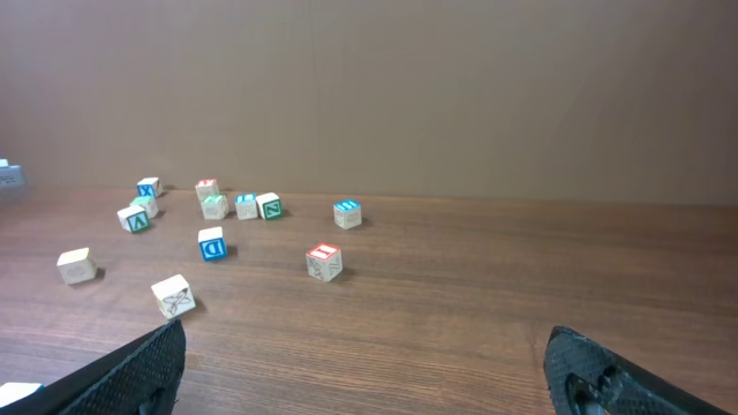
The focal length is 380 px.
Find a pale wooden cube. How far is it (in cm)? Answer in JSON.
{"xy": [173, 293], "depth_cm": 37.5}
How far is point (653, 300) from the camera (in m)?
0.365
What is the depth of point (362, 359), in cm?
32.0
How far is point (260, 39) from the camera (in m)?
0.567
